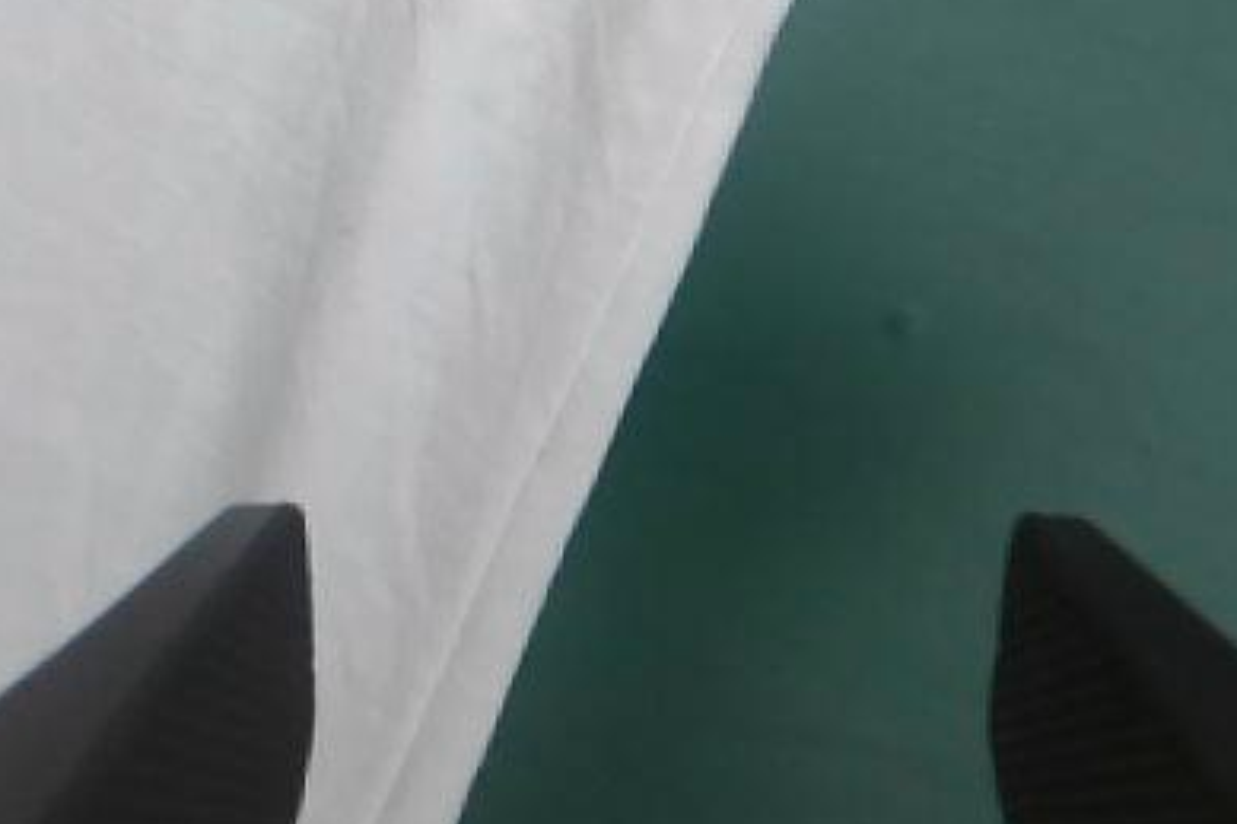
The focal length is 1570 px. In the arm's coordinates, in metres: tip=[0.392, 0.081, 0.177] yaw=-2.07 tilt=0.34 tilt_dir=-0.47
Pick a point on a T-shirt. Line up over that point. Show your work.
T-shirt: pixel (103, 97)
Spot straight below the gripper: (653, 426)
Error right in the image ≈ -0.077 m
Error up in the image ≈ 0.045 m
Image right, in the arm's axes = (cos(yaw), sin(yaw)) = (cos(-2.07), sin(-2.07)) = (-0.479, -0.878)
Image up, in the arm's axes = (-sin(yaw), cos(yaw)) = (0.878, -0.479)
Move = error right × image right + error up × image up = -0.077 × (-0.479, -0.878) + 0.045 × (0.878, -0.479) = (0.076, 0.046) m
New position = tip + move = (0.392, 0.081) + (0.076, 0.046) = (0.468, 0.127) m
Length of the move = √(0.076² + 0.046²) = 0.089 m
Lined up to begin with (within 0.02 m)? 0.089 ≥ 0.02, so no
